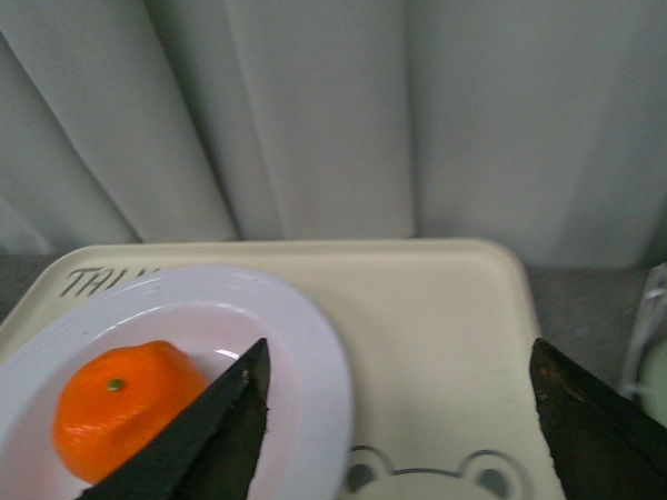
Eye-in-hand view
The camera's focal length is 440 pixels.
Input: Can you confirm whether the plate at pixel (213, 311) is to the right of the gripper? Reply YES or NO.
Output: NO.
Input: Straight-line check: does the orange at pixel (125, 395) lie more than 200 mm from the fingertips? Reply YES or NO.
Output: NO.
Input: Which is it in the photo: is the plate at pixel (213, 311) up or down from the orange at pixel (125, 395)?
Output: Up.
